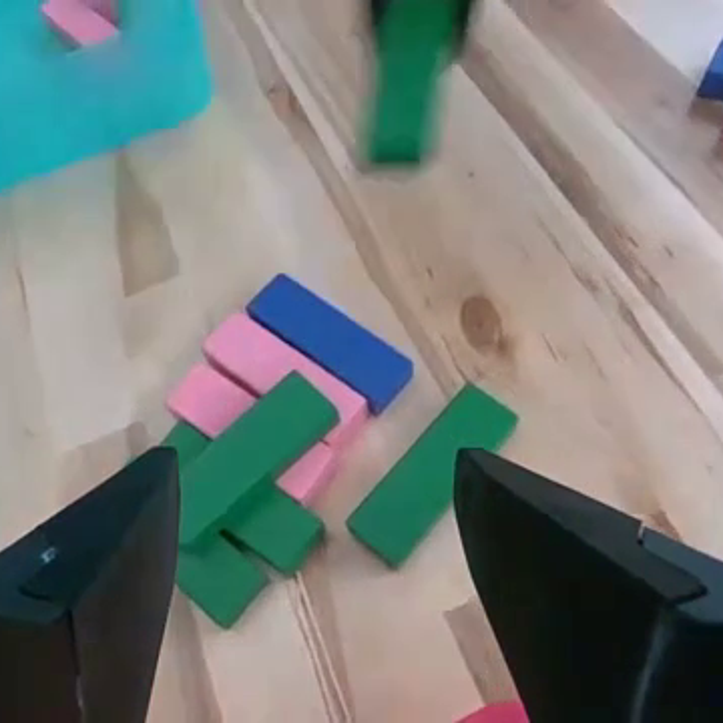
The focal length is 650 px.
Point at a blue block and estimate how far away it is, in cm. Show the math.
Position in the image: (314, 328)
Edges: (266, 288), (399, 392)
Size in the image = sqrt((399 - 266)**2 + (392 - 288)**2) = 169 px
True size ~ 7.6 cm
Depth = focal length * true size / size in the image = 650 * 7.6 / 169 = 29.2 cm
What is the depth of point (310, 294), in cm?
28.9
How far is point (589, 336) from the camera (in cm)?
26.9
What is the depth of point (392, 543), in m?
0.234
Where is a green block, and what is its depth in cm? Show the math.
Position in the image: (400, 511)
Edges: (369, 546), (493, 401)
Size in the image = sqrt((493 - 369)**2 + (546 - 401)**2) = 191 px
True size ~ 7.3 cm
Depth = focal length * true size / size in the image = 650 * 7.3 / 191 = 24.8 cm
